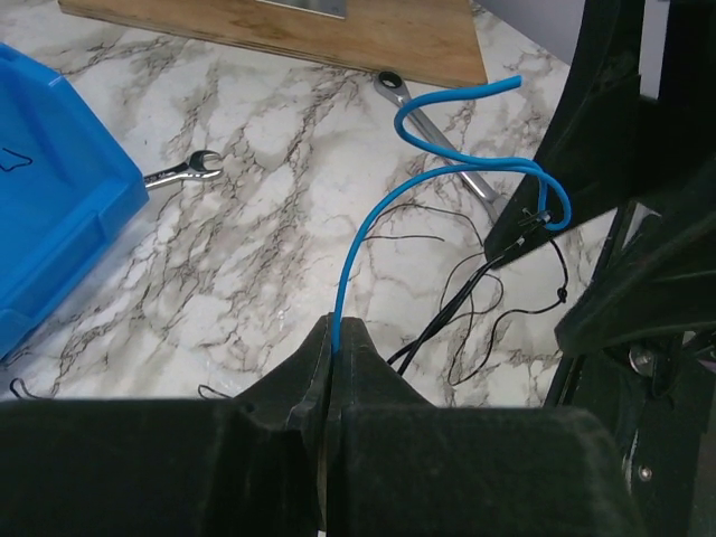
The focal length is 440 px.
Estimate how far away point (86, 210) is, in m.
0.27
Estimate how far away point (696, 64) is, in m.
0.15
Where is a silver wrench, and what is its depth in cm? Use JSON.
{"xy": [388, 84], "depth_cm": 47.5}
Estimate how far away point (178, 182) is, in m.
0.36
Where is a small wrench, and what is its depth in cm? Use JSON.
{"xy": [203, 167], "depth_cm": 36.7}
